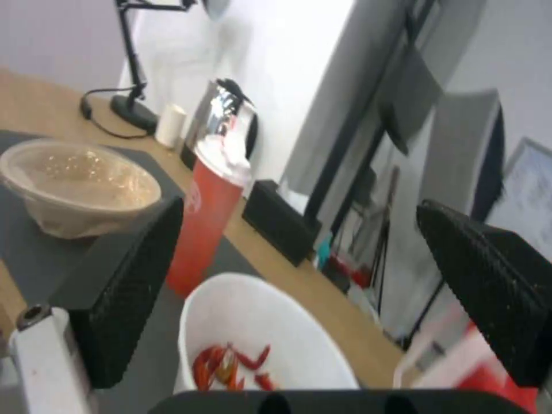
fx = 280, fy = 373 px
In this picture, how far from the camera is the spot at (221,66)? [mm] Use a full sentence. The camera sees the spot at (221,66) at a depth of 988 millimeters.
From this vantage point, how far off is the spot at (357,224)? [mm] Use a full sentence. Measured from the camera, the spot at (357,224) is 1903 millimeters away.
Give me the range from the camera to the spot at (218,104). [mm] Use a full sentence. The spot at (218,104) lies at roughly 832 millimeters from the camera.
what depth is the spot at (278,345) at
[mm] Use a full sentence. The depth at the spot at (278,345) is 425 millimeters.
